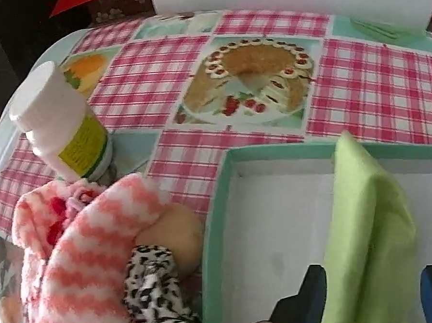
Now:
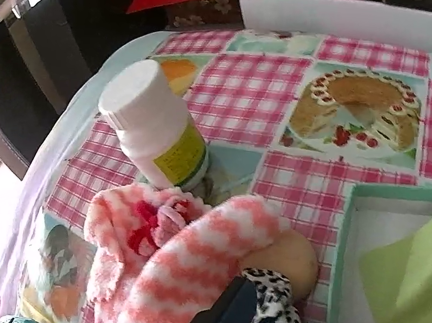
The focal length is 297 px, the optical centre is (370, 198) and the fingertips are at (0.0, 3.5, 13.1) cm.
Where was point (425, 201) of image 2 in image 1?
[310, 159]
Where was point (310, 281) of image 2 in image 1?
[196, 252]
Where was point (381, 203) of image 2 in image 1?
[264, 166]
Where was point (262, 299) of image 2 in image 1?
[143, 273]
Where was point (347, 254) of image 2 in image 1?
[229, 221]
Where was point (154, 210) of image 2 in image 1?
[64, 204]
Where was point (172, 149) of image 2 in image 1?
[72, 142]
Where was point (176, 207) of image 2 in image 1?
[81, 198]
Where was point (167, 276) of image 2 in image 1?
[68, 262]
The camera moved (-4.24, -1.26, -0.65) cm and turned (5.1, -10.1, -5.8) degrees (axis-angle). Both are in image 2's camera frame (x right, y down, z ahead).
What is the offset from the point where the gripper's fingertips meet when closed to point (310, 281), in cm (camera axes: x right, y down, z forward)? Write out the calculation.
Match in image 1: (196, 252)
Lens distortion: too large to triangulate
Depth by eye ≈ 17.2 cm
Right of the camera ≈ -3.7 cm
Down from the camera ≈ 5.0 cm
From the fingertips = (right, down, depth) - fingertips = (-3.7, 5.0, 17.2) - (0.0, 3.5, 13.1) = (-3.7, 1.5, 4.1) cm
Between the fingers? no
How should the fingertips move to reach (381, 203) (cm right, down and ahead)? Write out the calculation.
Match in image 1: (264, 166)
Lens distortion: too large to triangulate
Depth by eye ≈ 19.8 cm
Right of the camera = (x - centre x) × depth / focal length = (381 - 370) × 19.8 / 297 = 0.7 cm
Down from the camera = (y - centre y) × depth / focal length = (203 - 198) × 19.8 / 297 = 0.3 cm
From the fingertips = (right, down, depth) - fingertips = (0.7, 0.3, 19.8) - (0.0, 3.5, 13.1) = (0.7, -3.2, 6.7) cm
Between the fingers? no
